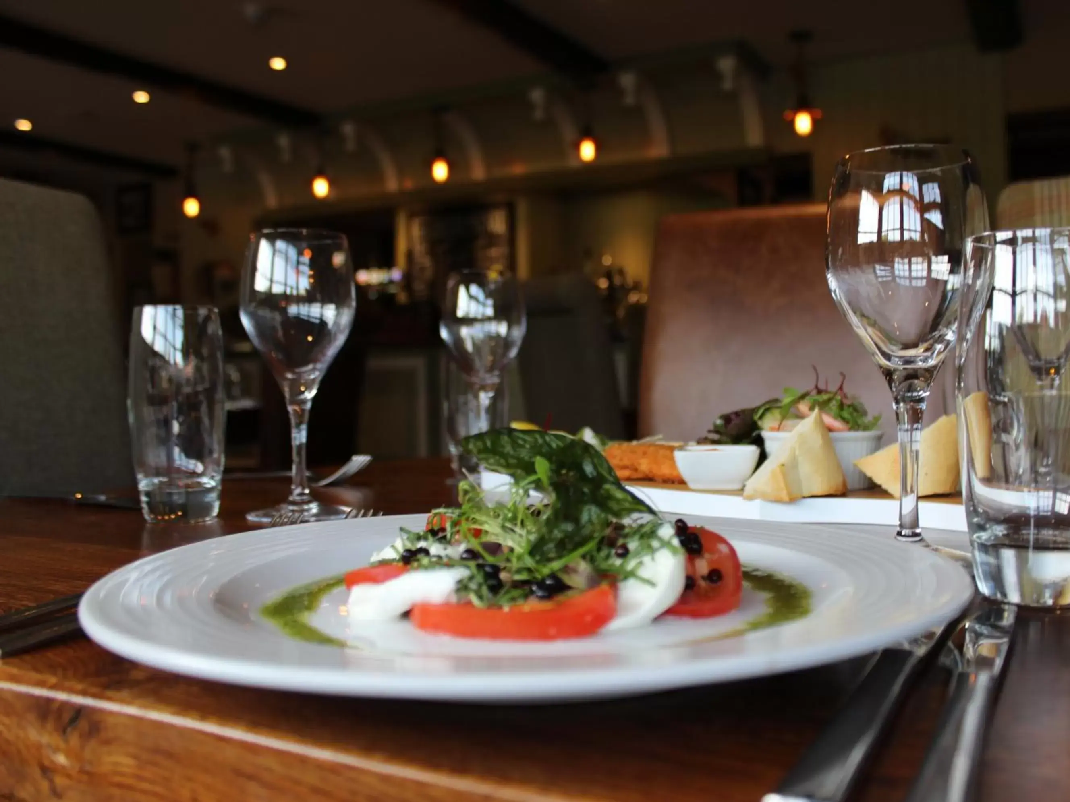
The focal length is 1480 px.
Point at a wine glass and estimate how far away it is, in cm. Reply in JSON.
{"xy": [903, 272], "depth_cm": 61.8}
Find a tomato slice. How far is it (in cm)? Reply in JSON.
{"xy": [522, 616], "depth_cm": 46.3}
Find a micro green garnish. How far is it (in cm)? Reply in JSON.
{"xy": [542, 525], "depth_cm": 50.5}
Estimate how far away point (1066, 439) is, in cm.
54.7
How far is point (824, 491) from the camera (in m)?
0.743
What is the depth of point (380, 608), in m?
0.489
